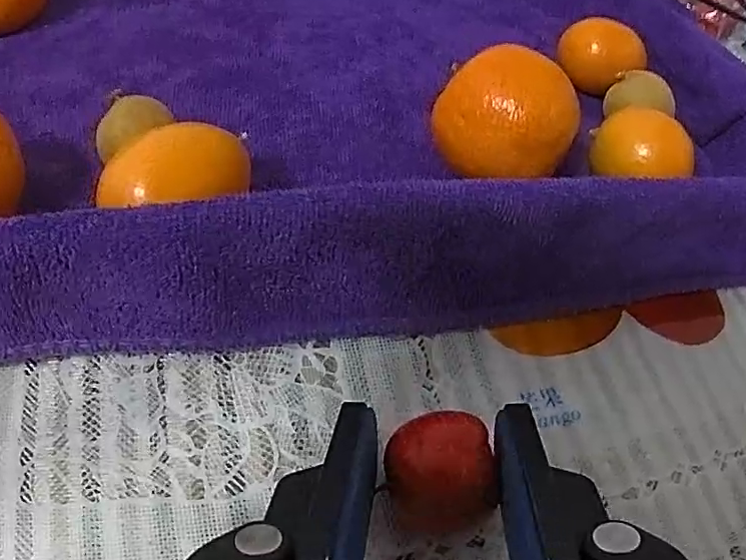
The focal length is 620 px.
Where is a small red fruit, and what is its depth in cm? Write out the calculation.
Pixel: (440, 458)
Edge pixels: (426, 412), (454, 532)
Apparent span = √((454 − 426)² + (532 − 412)²) = 123 px
Actual span ≈ 2.4 cm
Depth = focal length × actual span / apparent span = 620 × 2.4 / 123 = 12.1 cm
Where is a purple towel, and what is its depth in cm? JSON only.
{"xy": [284, 262], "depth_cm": 12.4}
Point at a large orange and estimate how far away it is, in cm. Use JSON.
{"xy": [505, 112], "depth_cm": 15.8}
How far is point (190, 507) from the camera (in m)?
0.111
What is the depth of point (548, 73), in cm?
16.3
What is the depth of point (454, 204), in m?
0.130
